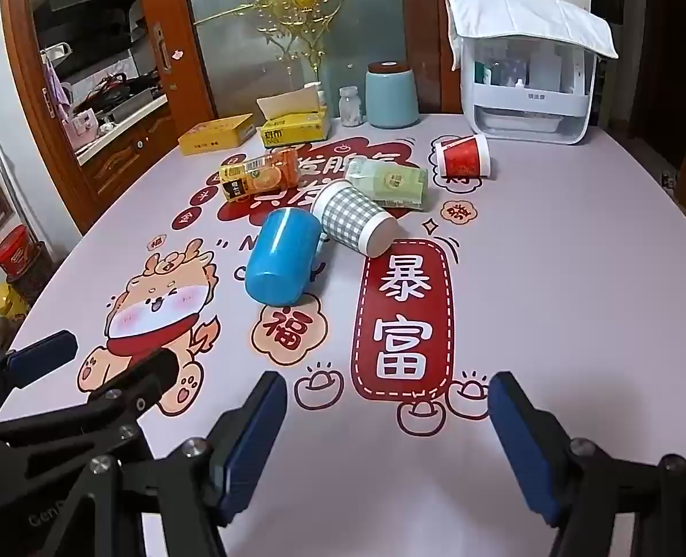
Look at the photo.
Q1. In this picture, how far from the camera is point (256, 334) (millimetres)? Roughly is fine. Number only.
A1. 358

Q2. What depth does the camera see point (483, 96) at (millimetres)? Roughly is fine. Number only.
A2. 536

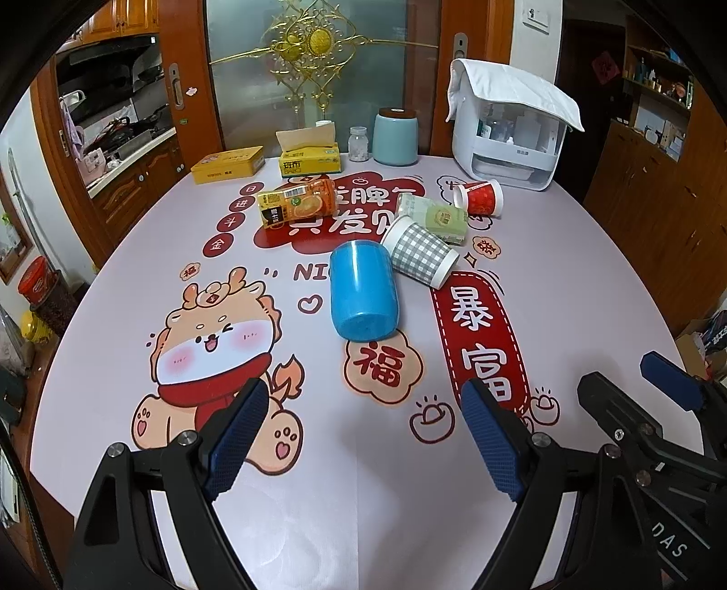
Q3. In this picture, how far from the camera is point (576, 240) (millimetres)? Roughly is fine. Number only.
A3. 453

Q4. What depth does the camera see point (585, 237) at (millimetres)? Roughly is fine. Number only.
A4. 466

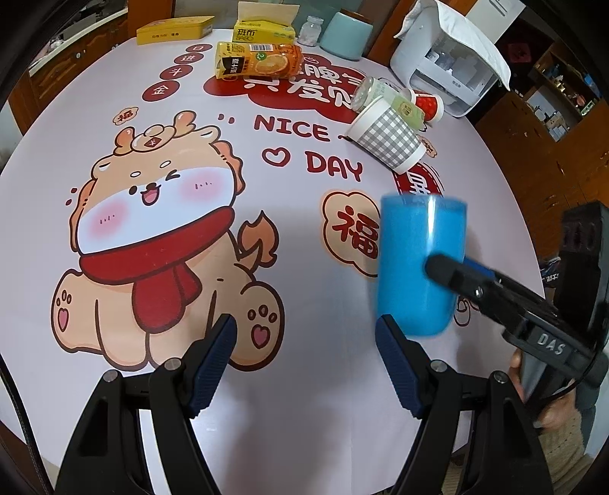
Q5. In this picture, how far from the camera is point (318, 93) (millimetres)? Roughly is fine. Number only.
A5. 306

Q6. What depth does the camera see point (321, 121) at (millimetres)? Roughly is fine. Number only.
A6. 273

